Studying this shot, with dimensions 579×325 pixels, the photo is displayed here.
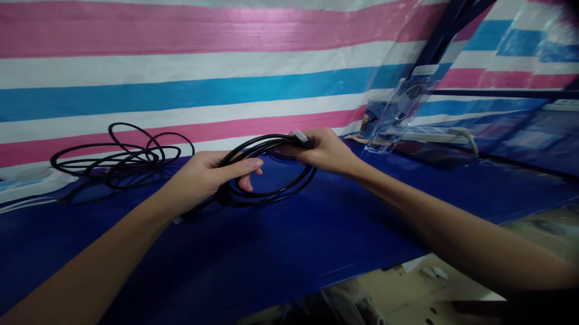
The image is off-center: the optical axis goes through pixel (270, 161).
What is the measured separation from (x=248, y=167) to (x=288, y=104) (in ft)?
1.144

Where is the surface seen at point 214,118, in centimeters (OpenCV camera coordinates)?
(-15.5, -15.7, 39.2)

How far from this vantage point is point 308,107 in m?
0.410

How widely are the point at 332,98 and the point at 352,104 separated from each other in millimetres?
74

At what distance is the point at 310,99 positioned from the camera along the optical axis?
1.336 feet

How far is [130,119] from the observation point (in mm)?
380

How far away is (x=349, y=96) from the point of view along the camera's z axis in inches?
16.52

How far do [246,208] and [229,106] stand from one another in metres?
0.347

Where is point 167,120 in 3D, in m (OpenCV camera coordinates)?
(-0.282, -0.147, 0.389)

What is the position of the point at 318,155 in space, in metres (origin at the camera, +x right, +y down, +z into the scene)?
(0.055, -0.009, 0.165)

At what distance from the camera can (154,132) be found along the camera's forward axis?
0.398 metres

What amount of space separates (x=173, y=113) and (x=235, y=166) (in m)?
0.382

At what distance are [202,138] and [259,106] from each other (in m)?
0.206

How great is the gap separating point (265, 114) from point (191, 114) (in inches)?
7.88

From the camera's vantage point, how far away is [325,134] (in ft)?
0.528

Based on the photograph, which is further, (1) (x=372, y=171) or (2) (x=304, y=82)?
(2) (x=304, y=82)

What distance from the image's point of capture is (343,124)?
19.47 inches

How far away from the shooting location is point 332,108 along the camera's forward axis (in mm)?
423

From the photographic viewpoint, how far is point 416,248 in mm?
165
